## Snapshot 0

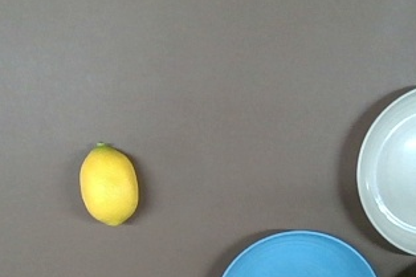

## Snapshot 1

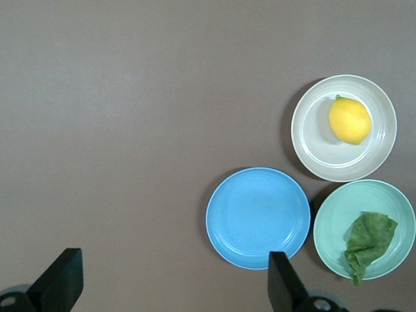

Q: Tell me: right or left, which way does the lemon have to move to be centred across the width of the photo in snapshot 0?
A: right
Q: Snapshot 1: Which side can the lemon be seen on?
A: right
